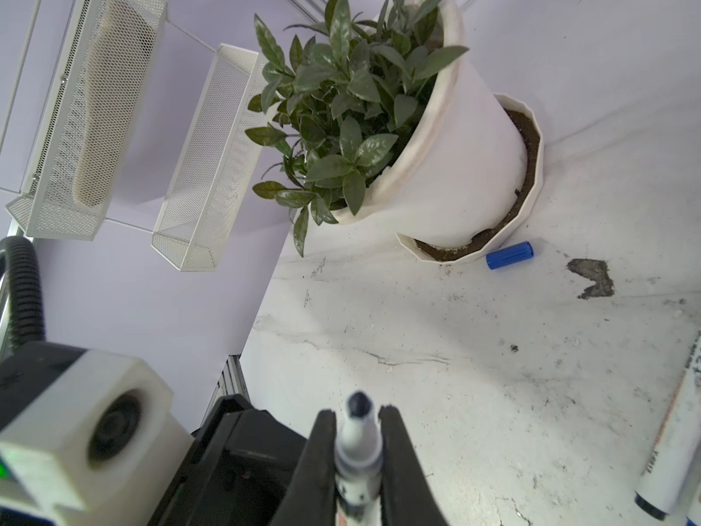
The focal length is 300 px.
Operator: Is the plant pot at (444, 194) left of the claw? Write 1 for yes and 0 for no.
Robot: 0
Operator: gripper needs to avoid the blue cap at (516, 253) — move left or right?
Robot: Left
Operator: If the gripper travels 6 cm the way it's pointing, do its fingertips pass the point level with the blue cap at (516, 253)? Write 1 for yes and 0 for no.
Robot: 0
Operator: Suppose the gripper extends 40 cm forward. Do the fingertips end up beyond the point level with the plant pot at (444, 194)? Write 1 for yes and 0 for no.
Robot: 1
